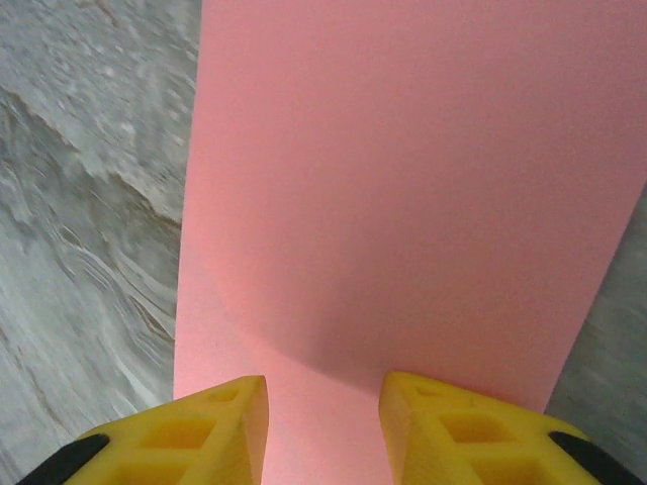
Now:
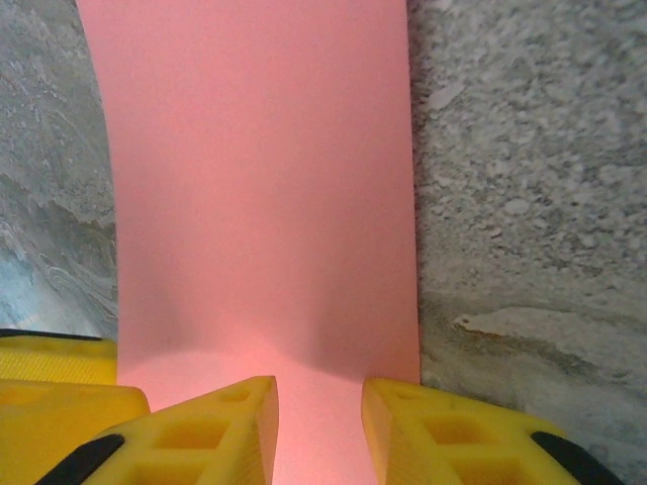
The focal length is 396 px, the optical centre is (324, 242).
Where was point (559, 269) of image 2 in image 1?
out of view
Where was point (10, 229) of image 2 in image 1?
[16, 182]
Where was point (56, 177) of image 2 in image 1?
[139, 150]
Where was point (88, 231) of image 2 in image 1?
[169, 230]
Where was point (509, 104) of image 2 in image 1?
out of view
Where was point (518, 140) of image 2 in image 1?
out of view
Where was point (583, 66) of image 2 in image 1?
out of view
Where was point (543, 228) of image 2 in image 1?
out of view
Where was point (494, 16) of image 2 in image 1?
out of view
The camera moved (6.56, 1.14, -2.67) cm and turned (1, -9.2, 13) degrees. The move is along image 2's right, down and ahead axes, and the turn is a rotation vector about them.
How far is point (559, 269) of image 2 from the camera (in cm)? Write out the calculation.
In image 1: out of view, so can't triangulate
Depth by eye ≈ 6.0 cm
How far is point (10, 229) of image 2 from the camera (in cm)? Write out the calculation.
In image 1: (16, 182)
Lens distortion: small
Without the rotation = (16, 182) rotated by (-1, 9.2, -13) degrees = (103, 252)
Disparity in x = 103 - 10 = 93 px
Pixels from centre = 103 - 324 = -221 px
Depth = (focal length * move right - pixels from centre * move ahead) / disparity = (396 * 6.56 - (-221) * (-2.67)) / 93 = (2597.76 - 590.07) / 93 = 2007.69 / 93 = 21.6 cm
